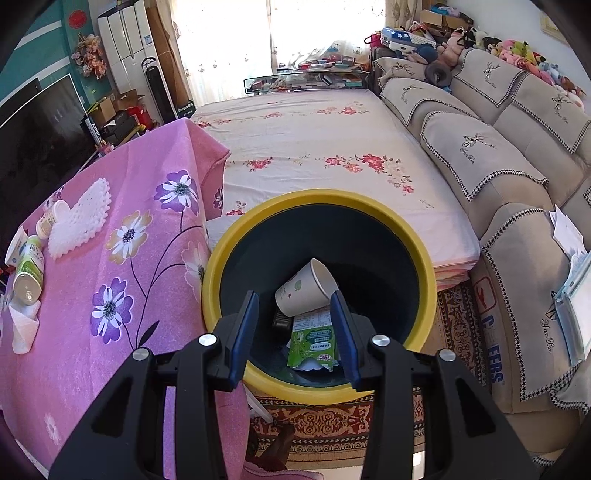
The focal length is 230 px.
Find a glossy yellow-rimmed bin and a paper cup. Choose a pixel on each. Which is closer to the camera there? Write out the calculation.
Glossy yellow-rimmed bin: at (222, 266), depth ≈ 23.5 cm
Paper cup: at (306, 290), depth ≈ 32.7 cm
Comparison: 23.5 < 32.7
Closer to the camera: glossy yellow-rimmed bin
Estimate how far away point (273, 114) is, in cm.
154.8
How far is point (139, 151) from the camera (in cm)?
29.8
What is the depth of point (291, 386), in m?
0.157
